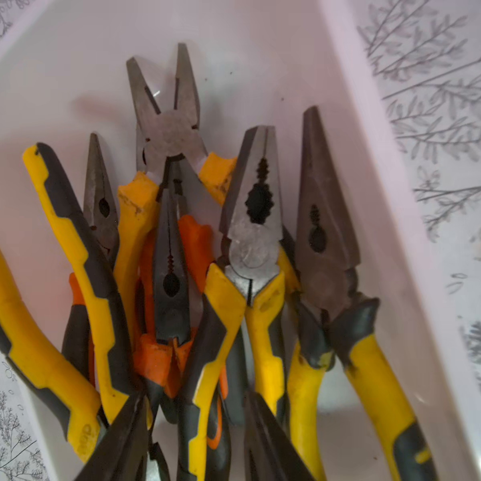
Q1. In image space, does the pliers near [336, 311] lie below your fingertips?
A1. No.

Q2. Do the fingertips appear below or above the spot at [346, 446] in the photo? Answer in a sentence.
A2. In the photo, the fingertips are above the spot at [346, 446].

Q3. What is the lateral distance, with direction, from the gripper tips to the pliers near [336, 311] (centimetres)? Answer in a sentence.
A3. Measured left/right from the fingertips, the pliers near [336, 311] sits 4.8 centimetres right.

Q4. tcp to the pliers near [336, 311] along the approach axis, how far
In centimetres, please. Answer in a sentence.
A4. To be level with the pliers near [336, 311], the gripper must still advance 1.4 centimetres.

